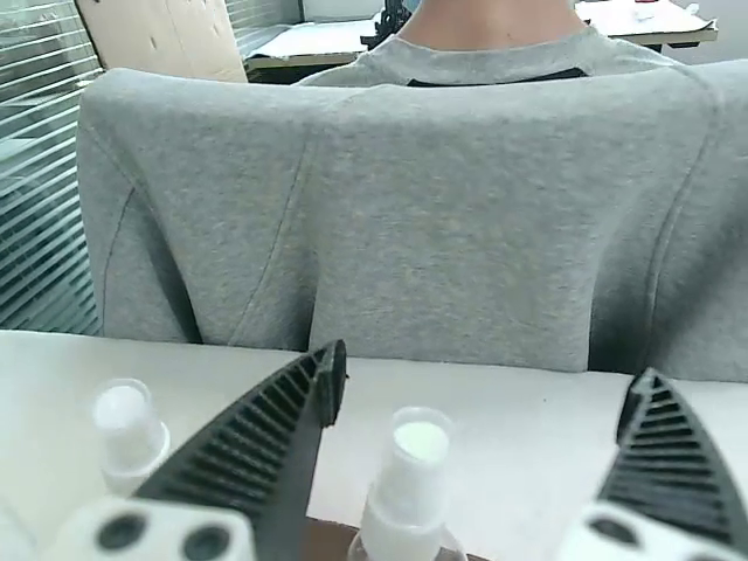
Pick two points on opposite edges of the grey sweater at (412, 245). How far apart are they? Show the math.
True size: about 22.1 cm
Opposite edges: (405, 359), (426, 51)
Size in the image = sqrt((426 - 405)^2 + (359 - 51)^2) = 309 px
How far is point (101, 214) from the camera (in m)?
0.357
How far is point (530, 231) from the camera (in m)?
0.292
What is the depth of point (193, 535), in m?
0.071
